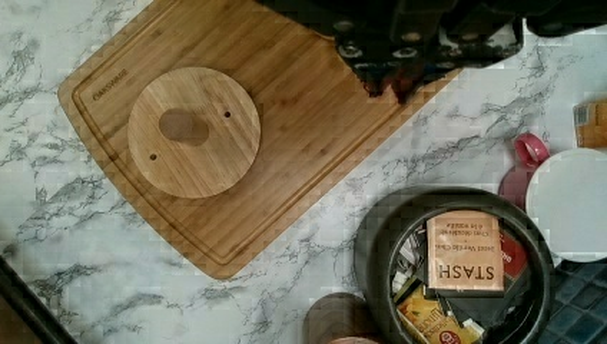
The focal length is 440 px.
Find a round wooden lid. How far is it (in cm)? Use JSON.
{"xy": [193, 131], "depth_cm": 41.9}
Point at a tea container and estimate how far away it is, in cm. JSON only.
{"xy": [458, 270], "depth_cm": 37.8}
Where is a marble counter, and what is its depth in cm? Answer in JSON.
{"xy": [93, 237], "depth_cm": 51.5}
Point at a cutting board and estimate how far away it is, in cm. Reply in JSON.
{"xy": [301, 108], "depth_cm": 50.0}
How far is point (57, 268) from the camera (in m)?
0.52
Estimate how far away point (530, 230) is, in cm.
37.7
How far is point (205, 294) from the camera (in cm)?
51.1
